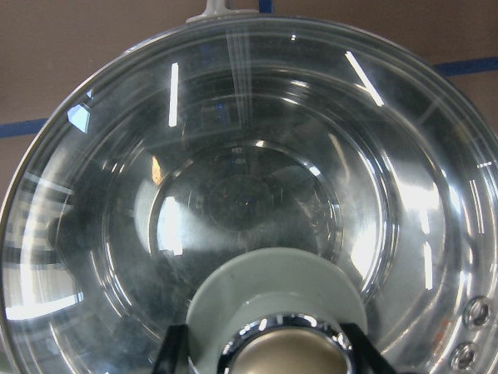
Q1. Is the beige lid knob positioned less than 0.86 inches from the arm's fingertips?
(1) Yes (2) No
A1. 2

